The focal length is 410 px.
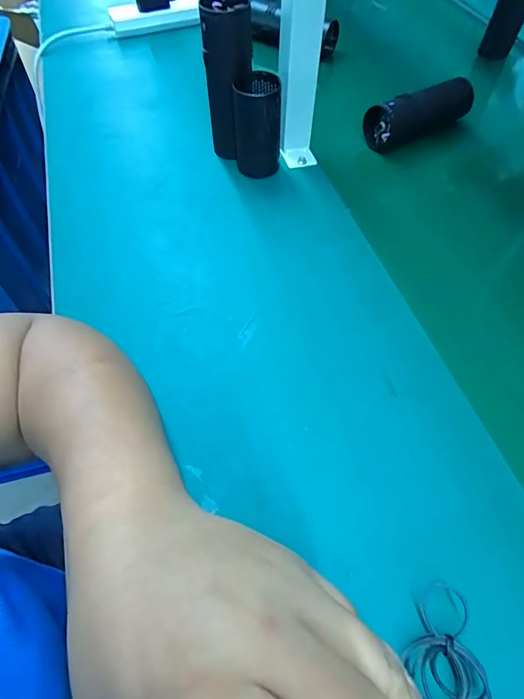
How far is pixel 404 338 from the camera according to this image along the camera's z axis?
0.404 meters

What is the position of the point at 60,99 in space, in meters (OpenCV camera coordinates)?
(-0.315, -0.390, 0.647)

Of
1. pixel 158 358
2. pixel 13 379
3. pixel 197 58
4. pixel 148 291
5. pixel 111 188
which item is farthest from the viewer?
pixel 197 58

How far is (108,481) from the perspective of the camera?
17.9 cm

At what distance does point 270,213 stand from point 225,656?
45.8 centimetres

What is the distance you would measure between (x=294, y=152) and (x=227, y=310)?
0.270m

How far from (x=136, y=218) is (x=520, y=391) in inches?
26.50

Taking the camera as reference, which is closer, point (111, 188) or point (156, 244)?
point (156, 244)

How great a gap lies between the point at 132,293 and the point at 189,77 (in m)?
0.438

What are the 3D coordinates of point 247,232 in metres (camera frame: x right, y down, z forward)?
(-0.017, -0.136, 0.480)

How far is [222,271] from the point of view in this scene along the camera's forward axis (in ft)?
1.481

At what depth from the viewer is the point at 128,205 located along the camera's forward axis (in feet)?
1.661

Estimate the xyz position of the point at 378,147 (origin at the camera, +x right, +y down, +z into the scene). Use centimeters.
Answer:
(16.2, -28.0, 57.5)

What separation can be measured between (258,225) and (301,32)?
0.697ft

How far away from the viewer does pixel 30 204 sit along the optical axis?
742 millimetres

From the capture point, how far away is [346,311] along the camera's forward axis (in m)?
0.424

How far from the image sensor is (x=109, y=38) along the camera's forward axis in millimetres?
733

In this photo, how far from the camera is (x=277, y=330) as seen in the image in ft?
1.346

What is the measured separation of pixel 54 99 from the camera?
2.130 ft

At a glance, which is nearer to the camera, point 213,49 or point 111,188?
point 213,49

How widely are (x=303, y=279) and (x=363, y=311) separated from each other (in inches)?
2.84

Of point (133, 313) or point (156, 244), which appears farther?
point (156, 244)

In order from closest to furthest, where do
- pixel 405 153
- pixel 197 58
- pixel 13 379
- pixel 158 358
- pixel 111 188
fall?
pixel 13 379 < pixel 158 358 < pixel 111 188 < pixel 405 153 < pixel 197 58
